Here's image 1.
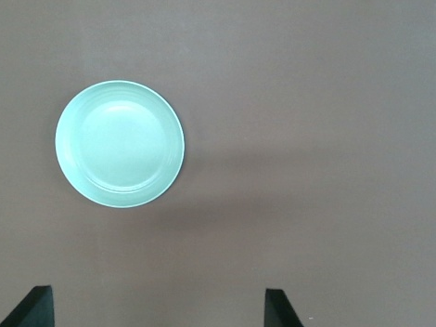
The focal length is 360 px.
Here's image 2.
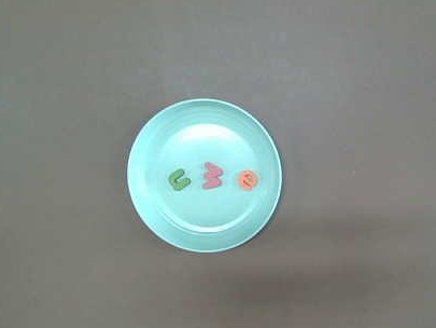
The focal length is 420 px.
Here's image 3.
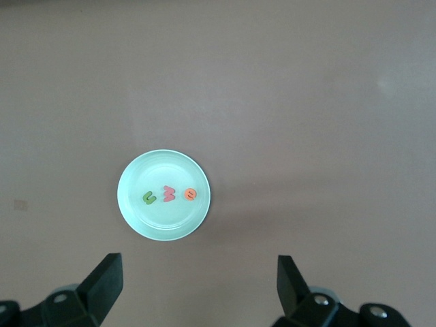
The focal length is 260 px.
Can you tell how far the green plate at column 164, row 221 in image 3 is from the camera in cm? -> ~58.5 centimetres
